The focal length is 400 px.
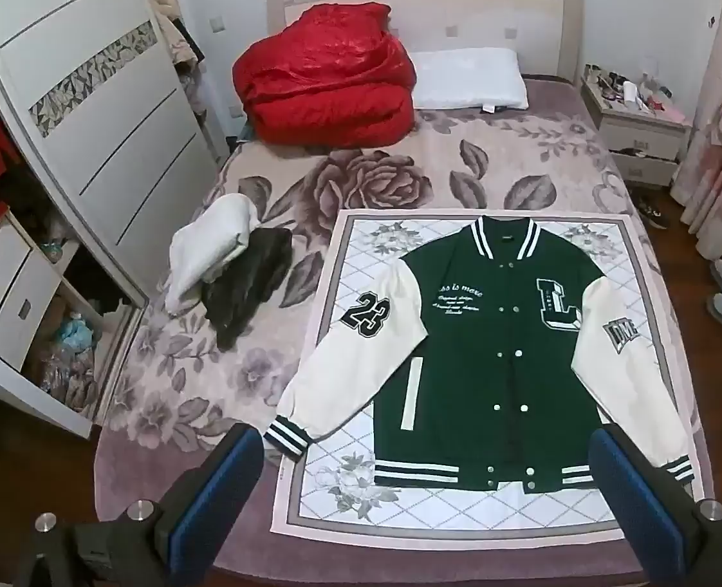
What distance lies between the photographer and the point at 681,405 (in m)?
0.607

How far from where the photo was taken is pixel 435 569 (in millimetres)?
546

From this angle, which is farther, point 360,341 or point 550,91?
point 550,91

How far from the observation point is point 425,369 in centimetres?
78.2

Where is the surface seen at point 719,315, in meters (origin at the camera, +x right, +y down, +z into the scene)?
(1.408, 0.075, 1.082)

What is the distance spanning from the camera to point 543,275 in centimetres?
86.6

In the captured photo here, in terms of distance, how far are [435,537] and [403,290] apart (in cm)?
54.1

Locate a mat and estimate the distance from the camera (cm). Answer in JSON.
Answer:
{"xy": [647, 260], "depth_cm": 82.6}

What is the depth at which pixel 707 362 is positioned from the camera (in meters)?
1.021

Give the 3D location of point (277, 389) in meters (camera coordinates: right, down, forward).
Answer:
(-0.184, 0.201, 0.815)

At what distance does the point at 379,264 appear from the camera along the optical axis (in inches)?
38.37

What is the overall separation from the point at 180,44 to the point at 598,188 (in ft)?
6.417

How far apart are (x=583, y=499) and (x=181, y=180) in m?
2.045

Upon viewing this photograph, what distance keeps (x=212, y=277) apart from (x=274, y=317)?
0.218 meters

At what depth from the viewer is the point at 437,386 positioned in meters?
0.755

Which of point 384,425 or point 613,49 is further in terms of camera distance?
point 613,49

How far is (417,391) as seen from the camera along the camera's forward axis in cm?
75.7

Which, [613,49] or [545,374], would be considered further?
[613,49]
